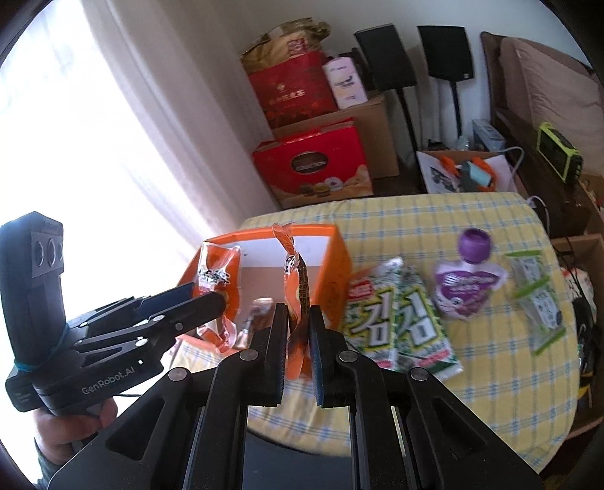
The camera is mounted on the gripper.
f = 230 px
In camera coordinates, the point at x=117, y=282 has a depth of 394 mm.
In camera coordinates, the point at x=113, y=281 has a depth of 384 mm.
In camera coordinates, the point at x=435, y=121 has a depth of 782 mm.
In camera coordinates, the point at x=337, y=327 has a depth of 257 mm.
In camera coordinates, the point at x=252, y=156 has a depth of 677 mm.
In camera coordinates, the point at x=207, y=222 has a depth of 478 mm.
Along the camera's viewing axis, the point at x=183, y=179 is 404 mm out.
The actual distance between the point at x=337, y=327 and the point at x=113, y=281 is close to 463 mm.
